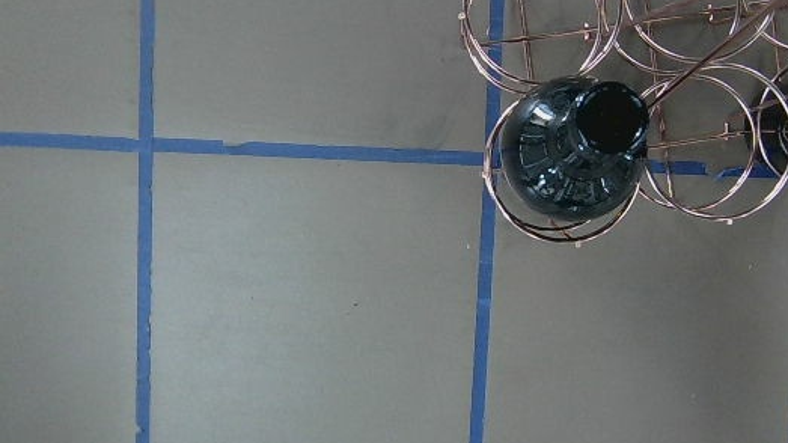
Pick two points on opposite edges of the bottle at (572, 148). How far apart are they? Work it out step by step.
True size ≈ 7.0 cm
Opposite edges: (565, 221), (579, 77)
Apparent size = √((579 - 565)² + (221 - 77)²) = 145 px
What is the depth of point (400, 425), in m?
0.510
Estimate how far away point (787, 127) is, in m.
0.405
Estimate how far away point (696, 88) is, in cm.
49.1
